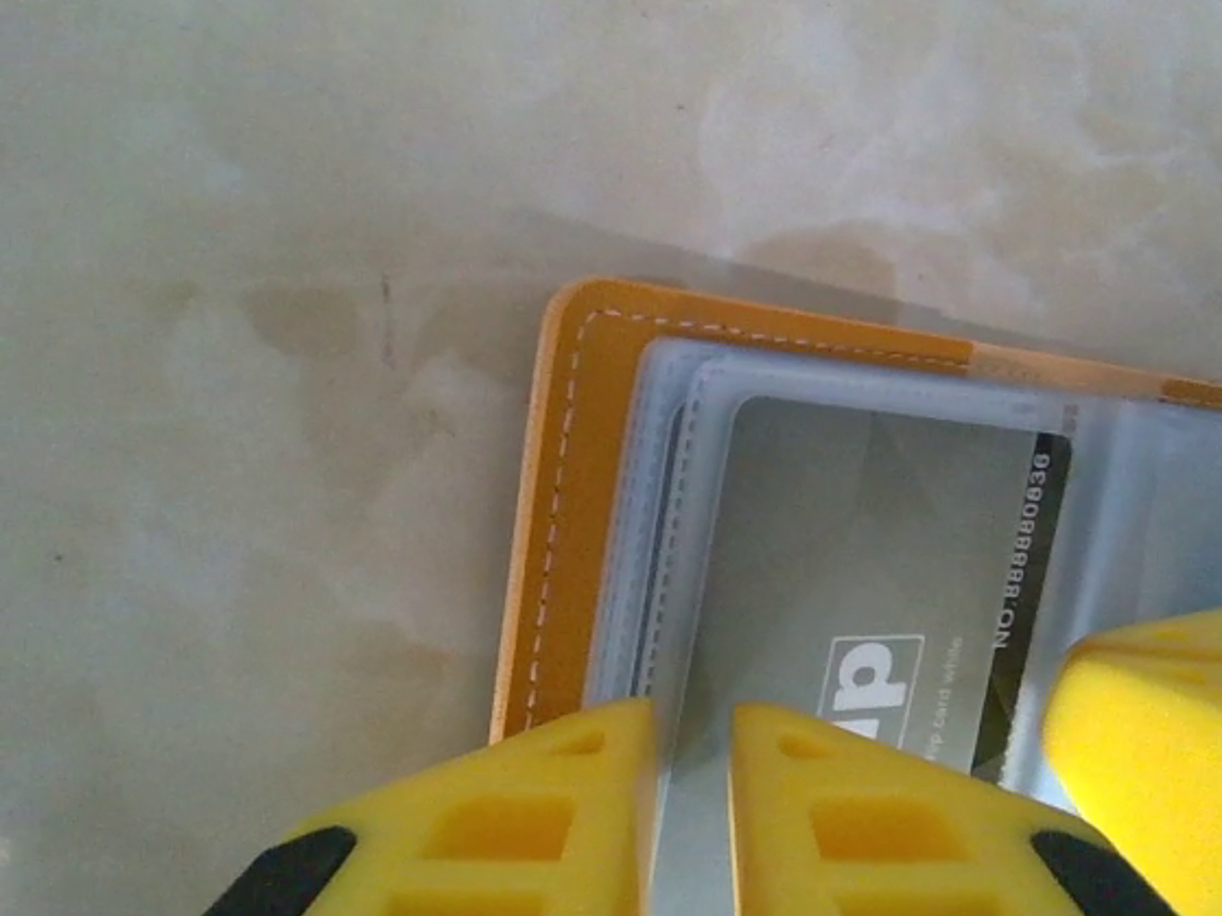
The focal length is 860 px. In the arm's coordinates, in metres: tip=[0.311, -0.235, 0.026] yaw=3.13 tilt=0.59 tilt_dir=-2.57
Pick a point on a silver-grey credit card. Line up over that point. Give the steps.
Silver-grey credit card: pixel (875, 554)
Spot straight below the gripper: (680, 731)
Error right in the picture: about 0.026 m
Error up in the picture: about 0.017 m
Picture right, in the arm's axes = (cos(yaw), sin(yaw)) = (cos(3.13), sin(3.13)) = (-1.000, 0.012)
Picture up, in the arm's axes = (-sin(yaw), cos(yaw)) = (-0.012, -1.000)
Move = error right * picture right + error up * picture up = 0.026 * (-1.000, 0.012) + 0.017 * (-0.012, -1.000) = (-0.026, -0.017) m
Goal = tip + move = (0.311, -0.235) + (-0.026, -0.017) = (0.285, -0.252) m
Distance to move = sqrt((-0.026)^2 + (-0.017)^2) = 0.031 m
Already lined up (within 0.02 m)? 0.031 >= 0.02, so no
